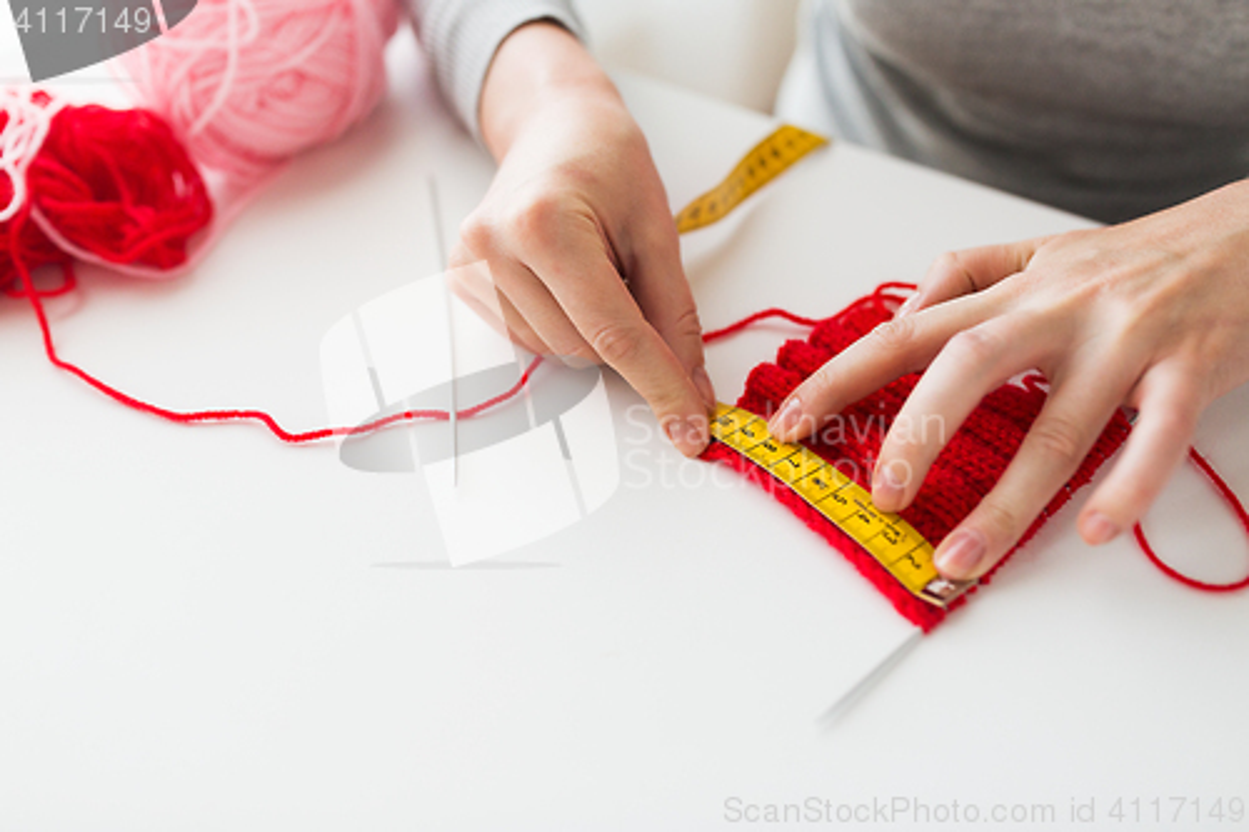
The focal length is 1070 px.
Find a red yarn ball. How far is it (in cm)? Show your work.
Position in the image: (118, 188)
Opposite edges: (41, 151), (203, 228)
Size in the image = √((203 - 41)² + (228 - 151)²) = 179 px
Real size ≈ 6.3 cm
Distance from the camera = focal length · real size / size in the image = 1070 · 6.3 / 179 = 37.7 cm
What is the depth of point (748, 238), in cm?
38.4
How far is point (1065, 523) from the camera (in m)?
0.297
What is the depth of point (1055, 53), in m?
0.393
